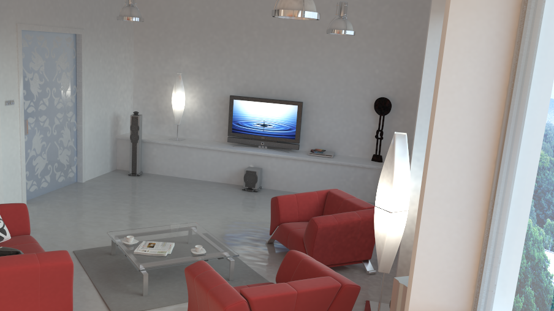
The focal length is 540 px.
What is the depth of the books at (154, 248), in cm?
577.2
